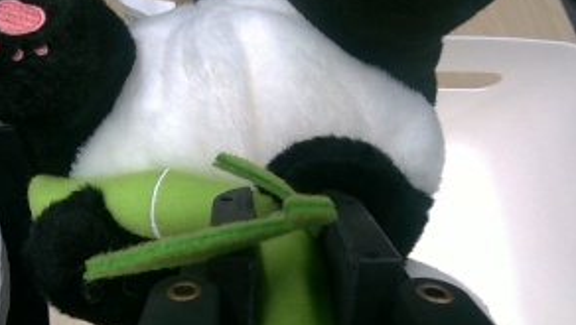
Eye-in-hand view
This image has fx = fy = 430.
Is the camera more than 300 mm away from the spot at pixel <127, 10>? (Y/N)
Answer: Y
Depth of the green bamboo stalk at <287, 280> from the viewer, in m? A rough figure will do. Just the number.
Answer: 0.09
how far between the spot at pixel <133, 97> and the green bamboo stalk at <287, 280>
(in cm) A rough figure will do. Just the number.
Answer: 7
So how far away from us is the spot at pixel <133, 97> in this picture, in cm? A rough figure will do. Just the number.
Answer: 12
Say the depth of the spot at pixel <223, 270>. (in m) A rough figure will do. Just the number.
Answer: 0.07
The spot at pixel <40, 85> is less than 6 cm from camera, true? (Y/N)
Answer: N
